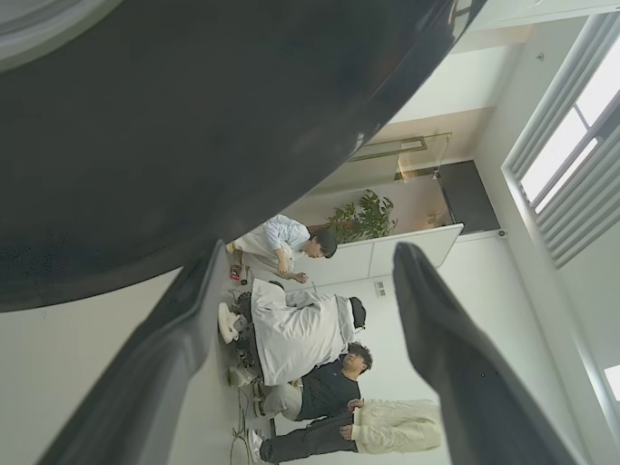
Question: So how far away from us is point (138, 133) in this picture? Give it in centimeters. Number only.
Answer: 13.9

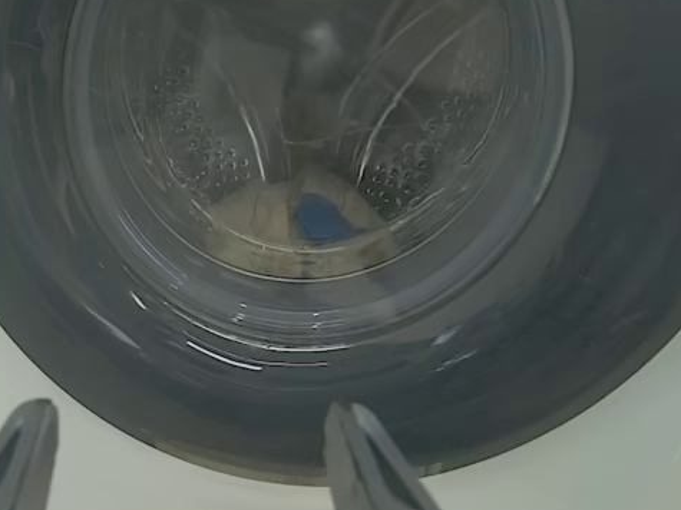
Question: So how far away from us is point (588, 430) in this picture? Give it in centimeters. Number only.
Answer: 51.9

